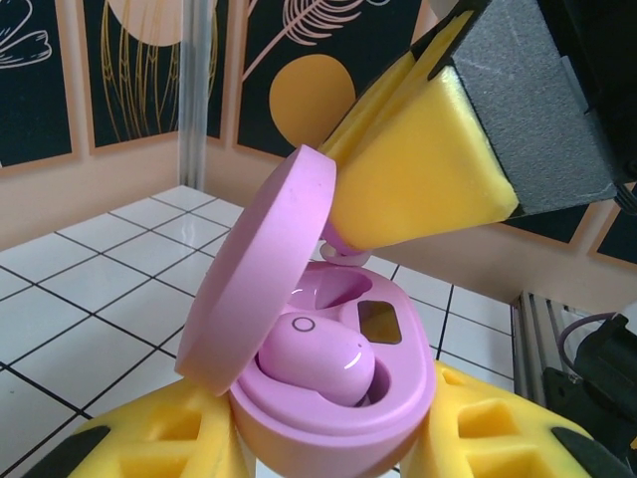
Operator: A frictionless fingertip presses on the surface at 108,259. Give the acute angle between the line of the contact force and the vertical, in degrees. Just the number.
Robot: 0
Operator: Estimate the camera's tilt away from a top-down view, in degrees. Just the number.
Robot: 63
